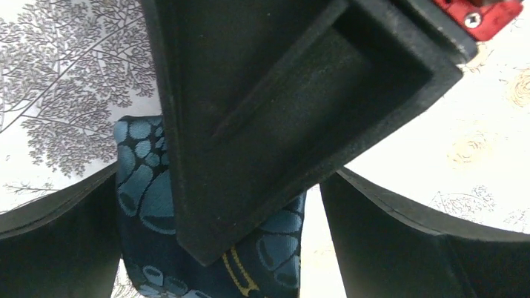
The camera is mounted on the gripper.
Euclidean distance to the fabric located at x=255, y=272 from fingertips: 0.06 metres
